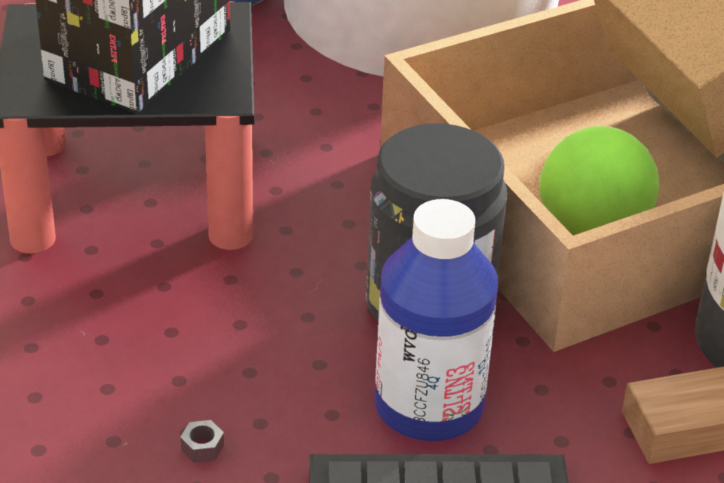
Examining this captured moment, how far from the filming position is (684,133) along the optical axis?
1096 mm

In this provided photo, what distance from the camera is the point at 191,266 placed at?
986mm

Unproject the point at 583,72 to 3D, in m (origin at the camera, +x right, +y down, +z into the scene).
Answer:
(0.145, -0.110, 1.109)

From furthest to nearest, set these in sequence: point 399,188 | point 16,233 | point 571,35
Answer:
point 571,35 → point 16,233 → point 399,188

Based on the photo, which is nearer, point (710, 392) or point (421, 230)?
point (421, 230)

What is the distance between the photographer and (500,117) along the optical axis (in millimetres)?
1096

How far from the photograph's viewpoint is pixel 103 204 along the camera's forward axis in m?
1.03

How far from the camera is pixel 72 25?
0.92 metres

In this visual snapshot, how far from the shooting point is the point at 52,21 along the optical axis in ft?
3.03

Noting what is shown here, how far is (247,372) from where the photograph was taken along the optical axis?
0.92m

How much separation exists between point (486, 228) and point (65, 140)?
311 mm

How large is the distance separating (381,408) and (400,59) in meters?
0.24

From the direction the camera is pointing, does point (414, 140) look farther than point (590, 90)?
No

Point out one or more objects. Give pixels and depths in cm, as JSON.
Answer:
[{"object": "bottle", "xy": [435, 327], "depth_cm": 83.5}]

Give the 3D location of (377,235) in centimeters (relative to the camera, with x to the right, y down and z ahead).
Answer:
(0.8, -0.3, 91.2)

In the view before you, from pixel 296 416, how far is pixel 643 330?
0.21 m

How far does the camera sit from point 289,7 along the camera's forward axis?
117.5 cm

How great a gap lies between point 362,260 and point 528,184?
125 mm
